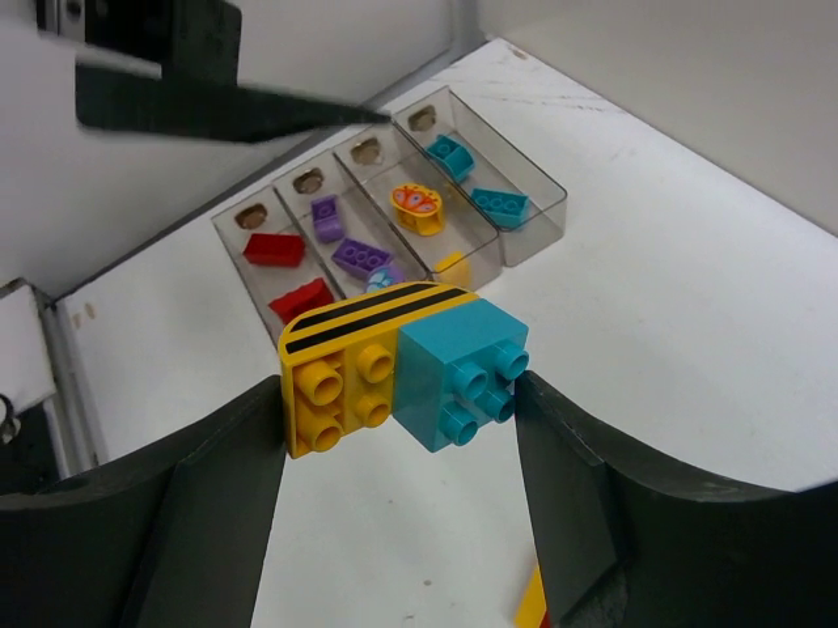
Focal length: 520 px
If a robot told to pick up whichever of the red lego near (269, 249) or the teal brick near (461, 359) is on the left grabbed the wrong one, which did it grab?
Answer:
the teal brick
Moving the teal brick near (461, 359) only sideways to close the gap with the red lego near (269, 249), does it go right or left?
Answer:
left
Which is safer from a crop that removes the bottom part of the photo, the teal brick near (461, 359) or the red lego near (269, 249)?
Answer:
the red lego
